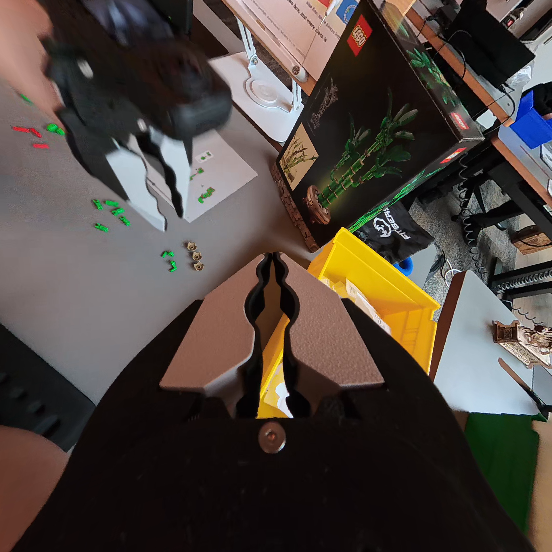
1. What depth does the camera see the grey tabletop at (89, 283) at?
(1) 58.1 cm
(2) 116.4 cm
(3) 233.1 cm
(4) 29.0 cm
(4) 29.0 cm
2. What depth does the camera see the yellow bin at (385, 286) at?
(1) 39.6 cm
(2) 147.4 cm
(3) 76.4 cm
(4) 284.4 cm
(1) 39.6 cm
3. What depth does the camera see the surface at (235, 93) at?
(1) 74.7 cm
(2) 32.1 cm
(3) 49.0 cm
(3) 49.0 cm
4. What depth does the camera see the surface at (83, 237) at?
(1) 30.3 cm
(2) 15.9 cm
(1) 30.3 cm
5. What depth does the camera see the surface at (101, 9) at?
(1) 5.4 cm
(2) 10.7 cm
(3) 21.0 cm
(2) 10.7 cm
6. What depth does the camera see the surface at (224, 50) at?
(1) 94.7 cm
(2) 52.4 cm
(2) 52.4 cm
